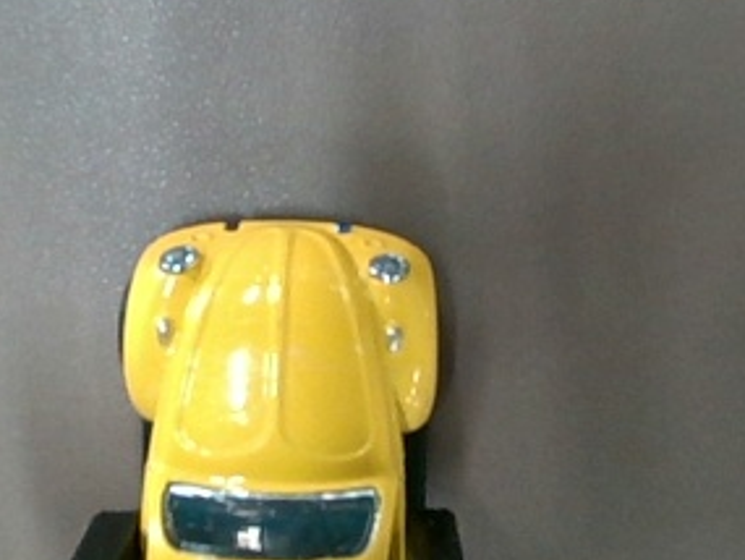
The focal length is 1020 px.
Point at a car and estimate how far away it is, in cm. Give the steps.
Location: (278, 333)
Edge pixels: (142, 508), (409, 508)
Apparent span = 409 − 142 = 267 px
True span ≈ 3.7 cm
Distance from the camera = focal length × true span / apparent span = 1020 × 3.7 / 267 = 14.1 cm
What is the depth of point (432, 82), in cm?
15.9
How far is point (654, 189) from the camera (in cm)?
16.0
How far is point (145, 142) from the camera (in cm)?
16.1
